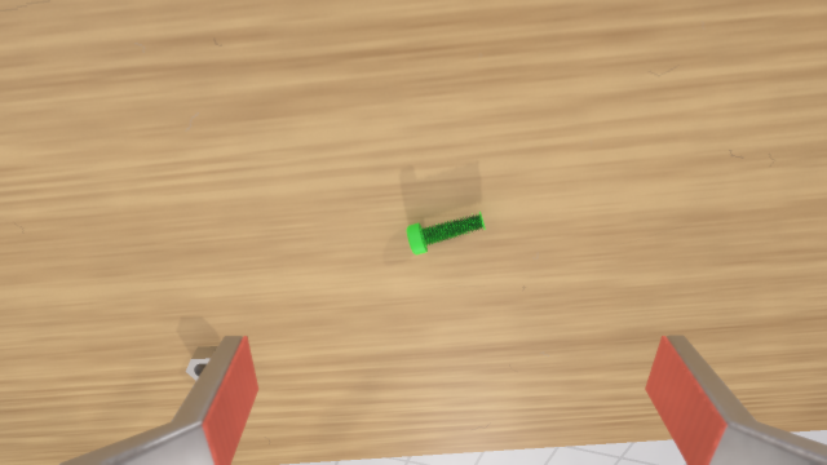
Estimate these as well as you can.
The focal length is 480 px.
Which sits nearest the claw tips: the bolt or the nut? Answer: That would be the bolt.
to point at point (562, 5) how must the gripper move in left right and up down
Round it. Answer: Move 2in right and 3in up to align with point (562, 5).
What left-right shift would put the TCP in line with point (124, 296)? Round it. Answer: Roughly 6in left.
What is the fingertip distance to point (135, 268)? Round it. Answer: 6in.
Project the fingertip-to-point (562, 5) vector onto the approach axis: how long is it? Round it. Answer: About 3in, forward only.
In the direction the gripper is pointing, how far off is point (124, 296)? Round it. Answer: Estimated 3in.
